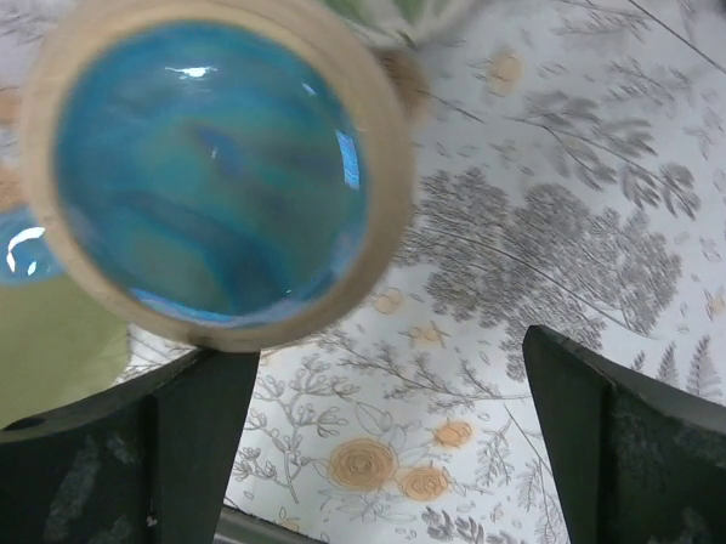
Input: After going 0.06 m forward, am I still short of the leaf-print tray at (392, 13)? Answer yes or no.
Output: Yes
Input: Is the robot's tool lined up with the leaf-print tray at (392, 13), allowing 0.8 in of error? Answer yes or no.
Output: No
